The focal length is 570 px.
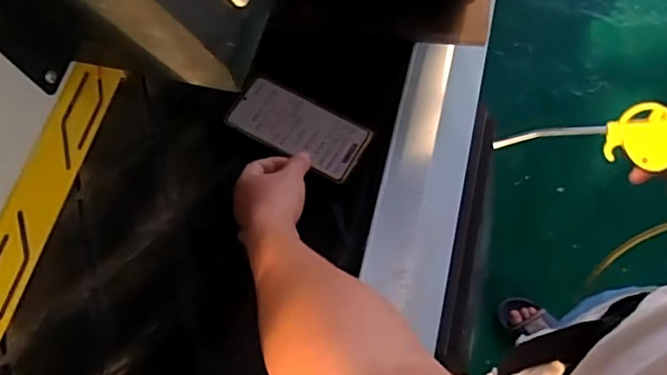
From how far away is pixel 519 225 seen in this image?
1.470 metres

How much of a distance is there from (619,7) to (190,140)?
1.571 meters

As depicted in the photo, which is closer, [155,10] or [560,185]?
[155,10]

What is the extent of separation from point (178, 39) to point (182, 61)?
0.025 m

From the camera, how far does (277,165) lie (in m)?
0.647

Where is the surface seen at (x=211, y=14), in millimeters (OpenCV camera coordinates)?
(-70, -102, 338)

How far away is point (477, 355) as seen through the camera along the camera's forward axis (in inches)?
53.16

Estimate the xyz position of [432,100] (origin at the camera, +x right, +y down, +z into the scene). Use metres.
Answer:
(0.128, -0.112, 0.714)

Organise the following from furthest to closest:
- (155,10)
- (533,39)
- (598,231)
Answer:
(533,39)
(598,231)
(155,10)

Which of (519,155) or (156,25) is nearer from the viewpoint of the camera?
(156,25)

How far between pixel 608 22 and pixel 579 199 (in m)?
0.642

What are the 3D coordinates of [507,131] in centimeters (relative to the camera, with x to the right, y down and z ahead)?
(48.8, -15.7, 153.5)

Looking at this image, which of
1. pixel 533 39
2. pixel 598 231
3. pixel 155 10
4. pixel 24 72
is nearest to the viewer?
pixel 155 10

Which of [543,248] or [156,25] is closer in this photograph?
[156,25]

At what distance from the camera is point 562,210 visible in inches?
57.53

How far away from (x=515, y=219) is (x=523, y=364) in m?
1.045

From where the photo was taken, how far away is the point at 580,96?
1.559 meters

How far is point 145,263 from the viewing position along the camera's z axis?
2.099ft

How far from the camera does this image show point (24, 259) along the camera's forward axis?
395 mm

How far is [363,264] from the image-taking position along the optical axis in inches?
25.01

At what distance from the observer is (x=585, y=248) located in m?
1.424

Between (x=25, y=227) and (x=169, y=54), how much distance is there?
153 mm

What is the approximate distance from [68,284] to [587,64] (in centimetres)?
150.0
